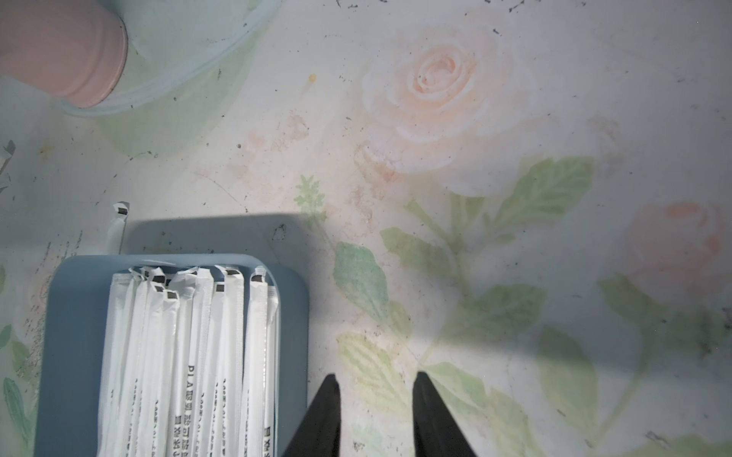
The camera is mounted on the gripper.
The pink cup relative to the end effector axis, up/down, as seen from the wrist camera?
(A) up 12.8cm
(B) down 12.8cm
(A)
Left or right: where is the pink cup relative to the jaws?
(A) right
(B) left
(B)
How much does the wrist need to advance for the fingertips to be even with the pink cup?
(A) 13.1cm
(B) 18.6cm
(B)
